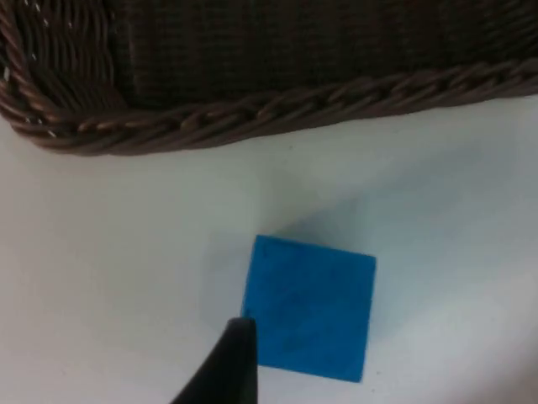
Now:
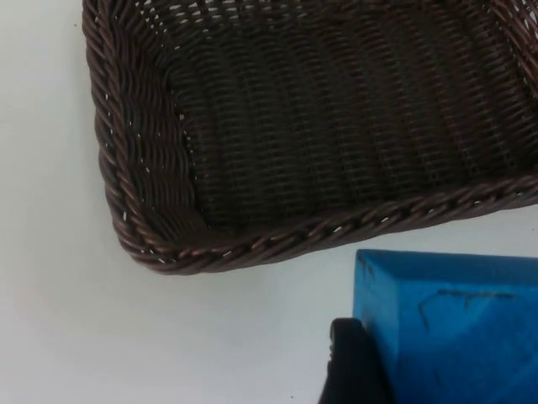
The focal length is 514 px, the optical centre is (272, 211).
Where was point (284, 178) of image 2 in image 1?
[232, 58]
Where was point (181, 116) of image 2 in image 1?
out of view
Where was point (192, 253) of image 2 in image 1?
[95, 127]
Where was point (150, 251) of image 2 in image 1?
[39, 120]
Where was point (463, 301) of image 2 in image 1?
moved
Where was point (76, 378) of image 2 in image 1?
out of view
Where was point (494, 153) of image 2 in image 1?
[487, 45]
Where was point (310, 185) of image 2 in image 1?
[264, 68]
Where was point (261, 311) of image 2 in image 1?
[195, 222]
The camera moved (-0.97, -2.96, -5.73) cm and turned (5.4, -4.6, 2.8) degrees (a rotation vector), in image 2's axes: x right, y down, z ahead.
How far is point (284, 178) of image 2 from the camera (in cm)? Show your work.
Same point in image 1: (232, 58)
Lens distortion: small
Without the rotation = (232, 58) rotated by (-5.4, 4.6, -2.8) degrees = (268, 111)
Shift in y = 111 − 178 = -67 px
Pixels from centre = 111 − 211 = -100 px
Depth = (focal length × move down − pixels from centre × move ahead) / shift = (514 × (-2.96) − (-100) × (-5.73)) / (-67) = (-1521.44 − 573) / (-67) = -2094.44 / (-67) = 31.3 cm
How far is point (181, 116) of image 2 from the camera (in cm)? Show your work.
Same point in image 1: out of view, so can't triangulate
Depth by eye ≈ 32.9 cm
